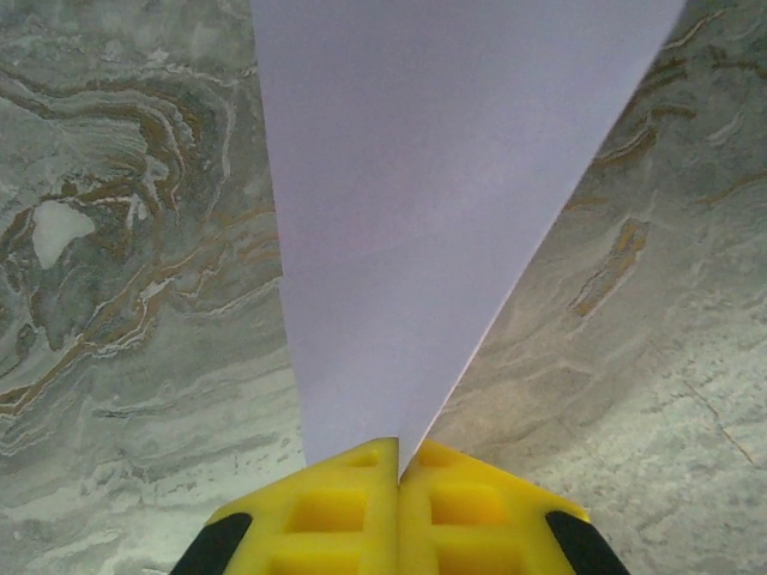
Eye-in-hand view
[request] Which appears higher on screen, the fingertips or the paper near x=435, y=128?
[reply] the paper near x=435, y=128
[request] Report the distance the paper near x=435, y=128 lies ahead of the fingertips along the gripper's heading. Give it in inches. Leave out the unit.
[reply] 1.9
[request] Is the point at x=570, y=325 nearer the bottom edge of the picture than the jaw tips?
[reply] no
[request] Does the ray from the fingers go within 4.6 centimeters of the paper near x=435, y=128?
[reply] no
